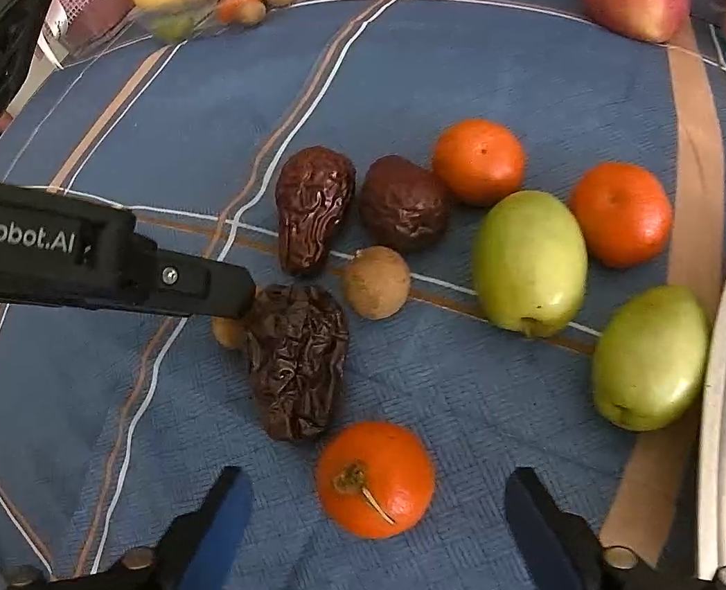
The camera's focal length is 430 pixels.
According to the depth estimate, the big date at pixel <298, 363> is 0.135 metres from the camera.
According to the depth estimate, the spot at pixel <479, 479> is 0.125 metres from the camera.
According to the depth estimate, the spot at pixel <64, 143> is 0.324 metres from the camera.
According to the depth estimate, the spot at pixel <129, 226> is 0.081 metres from the camera.
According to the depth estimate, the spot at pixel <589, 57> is 0.190 metres from the camera.
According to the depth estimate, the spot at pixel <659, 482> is 0.107 metres from the camera.
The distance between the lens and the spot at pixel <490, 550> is 0.114 metres.
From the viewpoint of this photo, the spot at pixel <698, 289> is 0.128 metres away.
